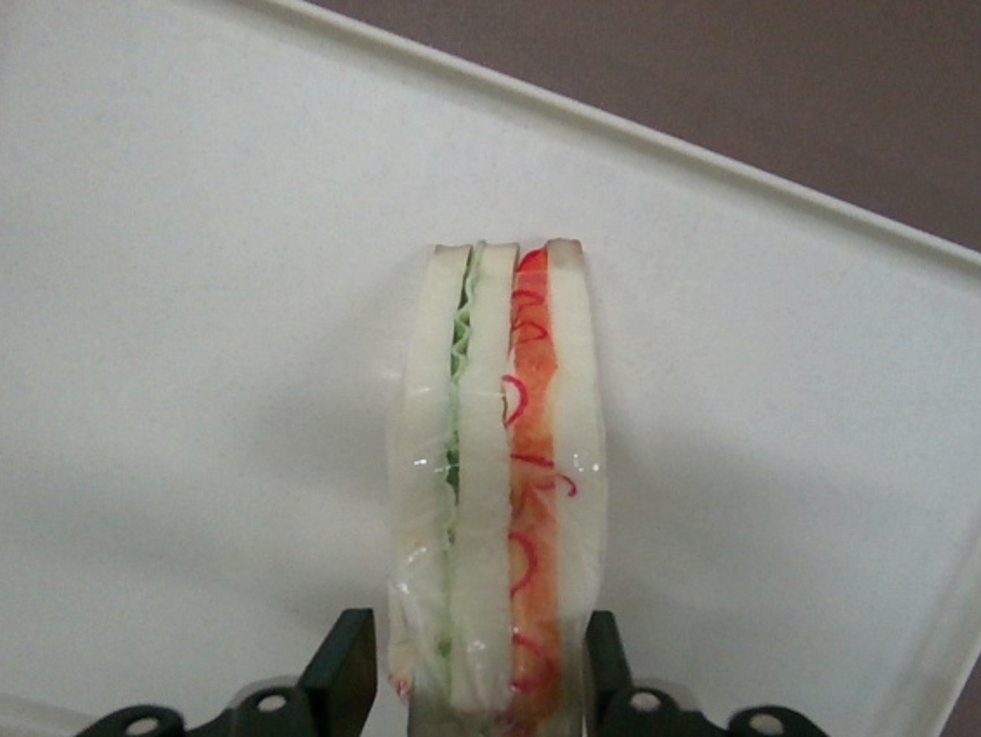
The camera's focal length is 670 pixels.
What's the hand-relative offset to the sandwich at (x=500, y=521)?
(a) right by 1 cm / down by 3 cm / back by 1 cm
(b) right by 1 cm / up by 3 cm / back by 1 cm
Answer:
(b)
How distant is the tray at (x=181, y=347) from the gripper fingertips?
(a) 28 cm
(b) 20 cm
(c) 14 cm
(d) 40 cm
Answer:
(c)
